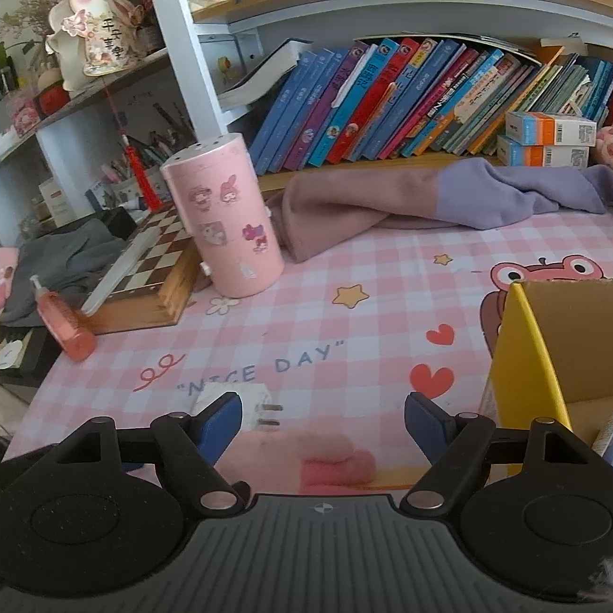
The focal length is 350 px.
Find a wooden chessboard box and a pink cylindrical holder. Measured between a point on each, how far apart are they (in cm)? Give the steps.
Wooden chessboard box: pixel (149, 278), depth ~ 36.6 cm
Pink cylindrical holder: pixel (222, 222), depth ~ 31.9 cm
Gap across the image ~ 11.1 cm
Depth gap = 36.6 - 31.9 = 4.7 cm
Total distance = sqrt(gap across the image**2 + depth gap**2) = sqrt(11.1**2 + 4.7**2) = 12.1 cm
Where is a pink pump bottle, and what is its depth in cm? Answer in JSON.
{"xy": [62, 323], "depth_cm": 34.3}
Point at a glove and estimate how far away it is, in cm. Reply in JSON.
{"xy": [305, 458], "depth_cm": 21.5}
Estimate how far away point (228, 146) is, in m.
0.29
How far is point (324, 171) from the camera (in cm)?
44.0
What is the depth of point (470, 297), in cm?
31.0
